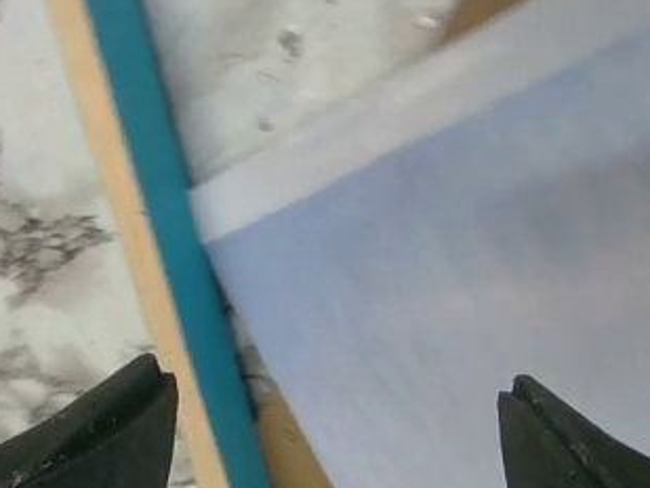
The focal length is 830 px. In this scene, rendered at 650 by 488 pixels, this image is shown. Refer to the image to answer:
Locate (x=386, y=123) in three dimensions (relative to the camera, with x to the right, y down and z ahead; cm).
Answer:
(1.6, -3.2, 22.0)

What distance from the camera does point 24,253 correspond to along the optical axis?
0.321m

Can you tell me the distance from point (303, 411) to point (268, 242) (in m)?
0.059

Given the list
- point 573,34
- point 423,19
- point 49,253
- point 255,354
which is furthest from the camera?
point 49,253

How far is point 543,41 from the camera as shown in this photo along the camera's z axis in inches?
7.57

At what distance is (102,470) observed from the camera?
4.32 inches

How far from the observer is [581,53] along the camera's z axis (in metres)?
0.189

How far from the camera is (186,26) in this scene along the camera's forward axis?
24.8 centimetres

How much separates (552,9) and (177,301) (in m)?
0.138

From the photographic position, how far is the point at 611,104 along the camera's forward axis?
0.189 metres

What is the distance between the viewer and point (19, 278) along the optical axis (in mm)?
328

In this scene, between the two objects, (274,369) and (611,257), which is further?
(274,369)

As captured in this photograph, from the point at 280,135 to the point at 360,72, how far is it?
3.2 cm

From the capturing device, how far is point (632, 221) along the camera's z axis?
19.4 cm

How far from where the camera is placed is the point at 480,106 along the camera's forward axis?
0.673 ft

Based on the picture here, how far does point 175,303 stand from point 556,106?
0.128 metres

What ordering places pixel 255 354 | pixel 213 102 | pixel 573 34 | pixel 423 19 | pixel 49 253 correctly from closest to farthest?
pixel 573 34 < pixel 423 19 < pixel 213 102 < pixel 255 354 < pixel 49 253

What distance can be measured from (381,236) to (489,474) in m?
0.078

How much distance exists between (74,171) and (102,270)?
37mm

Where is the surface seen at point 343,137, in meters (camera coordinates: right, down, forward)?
(0.005, -0.029, 0.228)

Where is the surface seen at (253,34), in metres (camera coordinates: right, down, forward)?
(-0.020, -0.059, 0.236)

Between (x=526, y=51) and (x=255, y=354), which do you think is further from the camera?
(x=255, y=354)

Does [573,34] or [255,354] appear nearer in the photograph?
[573,34]
